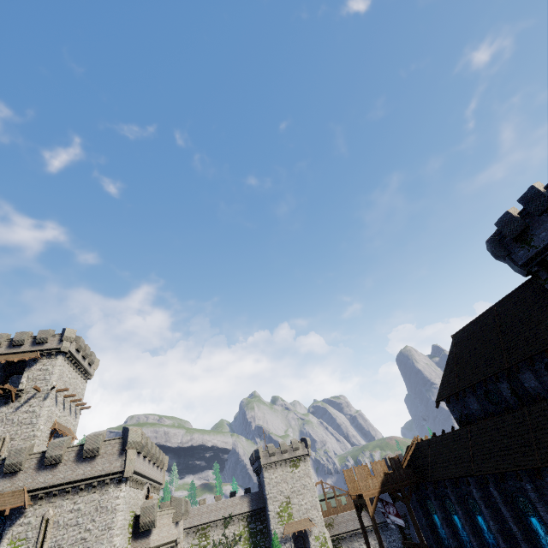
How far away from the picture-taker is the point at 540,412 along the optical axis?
61.0ft

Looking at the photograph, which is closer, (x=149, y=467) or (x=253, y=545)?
(x=149, y=467)

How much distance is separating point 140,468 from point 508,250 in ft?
130

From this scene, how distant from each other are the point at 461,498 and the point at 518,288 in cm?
1877

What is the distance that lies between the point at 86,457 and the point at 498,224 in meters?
40.4

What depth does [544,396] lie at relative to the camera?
19750 millimetres

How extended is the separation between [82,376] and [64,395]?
17.9ft

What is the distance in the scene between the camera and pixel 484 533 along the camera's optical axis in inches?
859

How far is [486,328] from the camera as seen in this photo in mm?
25703

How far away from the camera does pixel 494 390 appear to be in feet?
76.4

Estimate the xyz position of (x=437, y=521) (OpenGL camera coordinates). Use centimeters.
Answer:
(1577, -2383, -2634)

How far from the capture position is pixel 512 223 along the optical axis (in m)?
20.3

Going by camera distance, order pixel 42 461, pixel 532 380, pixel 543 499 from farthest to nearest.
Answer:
pixel 42 461 → pixel 532 380 → pixel 543 499

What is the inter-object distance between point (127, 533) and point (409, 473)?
2694cm

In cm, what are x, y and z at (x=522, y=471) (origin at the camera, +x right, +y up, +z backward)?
(1688, -1339, -1859)

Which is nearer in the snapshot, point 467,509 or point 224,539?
point 467,509

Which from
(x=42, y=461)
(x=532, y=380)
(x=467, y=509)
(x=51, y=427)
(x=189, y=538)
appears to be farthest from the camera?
(x=189, y=538)

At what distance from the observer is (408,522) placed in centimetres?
4991

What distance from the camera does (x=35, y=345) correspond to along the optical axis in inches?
1414

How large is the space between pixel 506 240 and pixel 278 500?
5640 centimetres

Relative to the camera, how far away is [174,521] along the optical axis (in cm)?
2811

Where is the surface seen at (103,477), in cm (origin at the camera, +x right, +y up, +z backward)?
(-1536, -1829, -2464)
